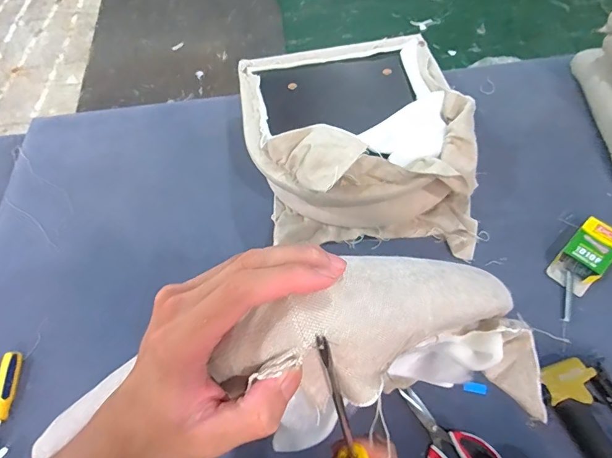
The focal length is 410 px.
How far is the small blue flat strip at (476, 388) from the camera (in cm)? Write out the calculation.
Edges: (463, 385), (487, 390)
Actual size ~ 4.2 cm
Apparent size = sqrt((487 - 463)**2 + (390 - 385)**2) = 25 px
Depth = focal length * actual size / apparent size = 410 * 4.2 / 25 = 68.9 cm
